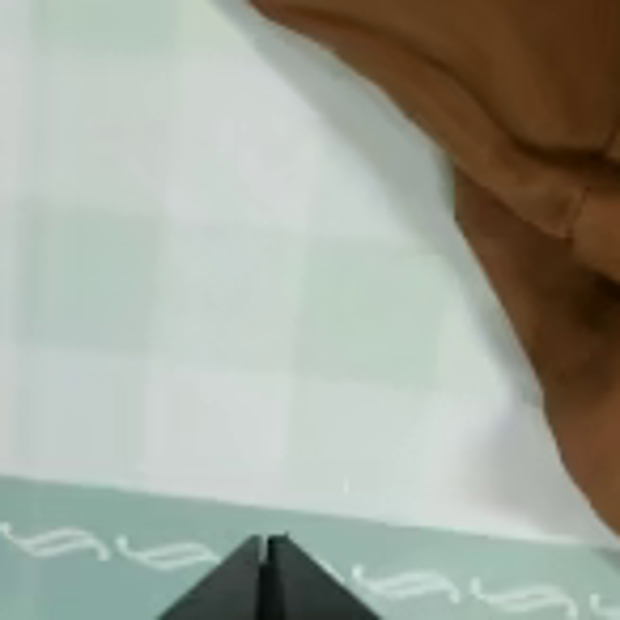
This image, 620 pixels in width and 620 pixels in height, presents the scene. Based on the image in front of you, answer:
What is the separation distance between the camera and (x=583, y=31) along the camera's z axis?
0.813ft

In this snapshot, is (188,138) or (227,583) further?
(188,138)

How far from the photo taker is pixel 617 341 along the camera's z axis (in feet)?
0.865

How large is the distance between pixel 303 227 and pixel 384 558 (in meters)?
0.101

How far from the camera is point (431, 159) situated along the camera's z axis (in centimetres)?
26.1

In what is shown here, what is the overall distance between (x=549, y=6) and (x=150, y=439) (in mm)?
155

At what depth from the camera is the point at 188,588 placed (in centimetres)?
28.7

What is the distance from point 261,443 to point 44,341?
6.8 cm

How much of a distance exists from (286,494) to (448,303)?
2.84 inches

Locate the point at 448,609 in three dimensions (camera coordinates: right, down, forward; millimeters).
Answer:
(41, 90, 290)

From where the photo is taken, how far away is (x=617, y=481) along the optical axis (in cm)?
26.3

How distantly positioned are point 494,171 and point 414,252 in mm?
31

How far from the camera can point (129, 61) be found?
254mm

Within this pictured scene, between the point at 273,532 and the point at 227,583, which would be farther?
the point at 273,532

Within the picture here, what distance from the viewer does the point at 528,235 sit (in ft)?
0.855

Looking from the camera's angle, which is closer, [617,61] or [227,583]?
[227,583]

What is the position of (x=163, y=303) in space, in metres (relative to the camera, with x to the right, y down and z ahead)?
(-0.041, -0.002, 0.269)

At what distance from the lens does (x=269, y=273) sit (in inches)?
10.52

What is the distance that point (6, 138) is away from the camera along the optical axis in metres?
0.258

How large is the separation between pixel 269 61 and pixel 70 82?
0.052m

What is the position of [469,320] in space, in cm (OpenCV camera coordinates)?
(4.4, 0.3, 27.1)
